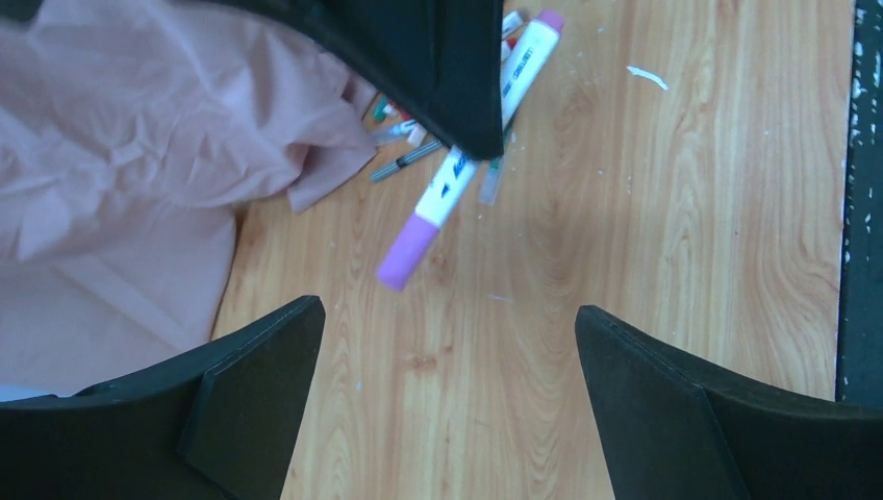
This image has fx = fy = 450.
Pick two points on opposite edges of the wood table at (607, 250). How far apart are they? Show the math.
Real span: about 57.2 cm
Opposite edges: (236, 250), (839, 250)
Span in pixels = 839 - 236 = 603 px
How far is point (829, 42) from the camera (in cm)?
26.4
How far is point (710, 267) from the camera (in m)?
0.287
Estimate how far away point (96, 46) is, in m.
0.312
